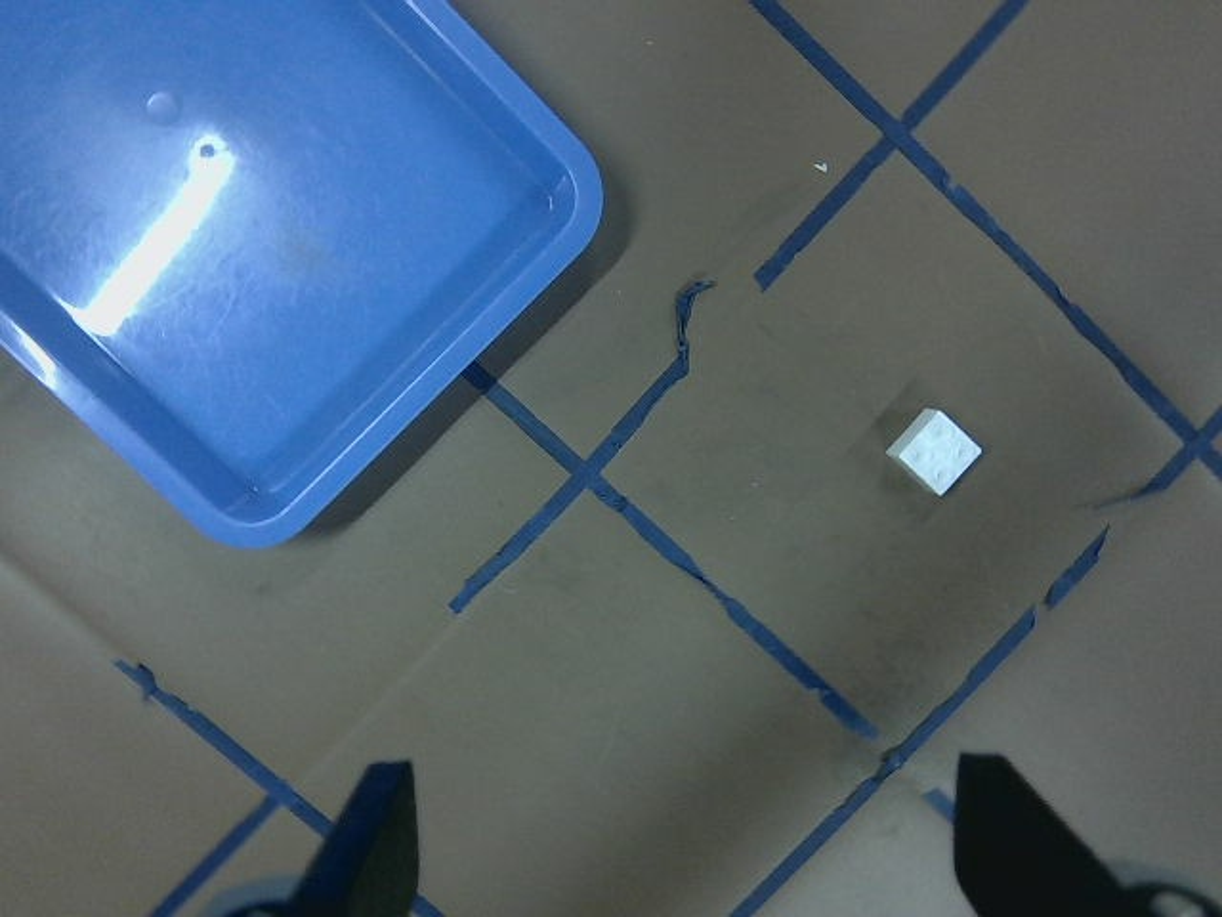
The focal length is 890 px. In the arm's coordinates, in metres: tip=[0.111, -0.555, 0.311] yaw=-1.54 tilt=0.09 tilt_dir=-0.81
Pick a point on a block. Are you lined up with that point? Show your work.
Block: at (930, 449)
Where the gripper would land: (602, 535)
Gap right in the image ≈ 0.169 m
Gap up in the image ≈ 0.043 m
Image right, in the arm's axes = (cos(yaw), sin(yaw)) = (cos(-1.54), sin(-1.54)) = (0.031, -1.000)
Image up, in the arm's axes = (-sin(yaw), cos(yaw)) = (1.000, 0.031)
Move = gap right × image right + gap up × image up = 0.169 × (0.031, -1.000) + 0.043 × (1.000, 0.031) = (0.048, -0.168) m
Goal = tip + move = (0.111, -0.555) + (0.048, -0.168) = (0.159, -0.723) m
Length of the move = √(0.048² + (-0.168)²) = 0.175 m
Lined up (within 0.02 m)? 0.175 ≥ 0.02, so no
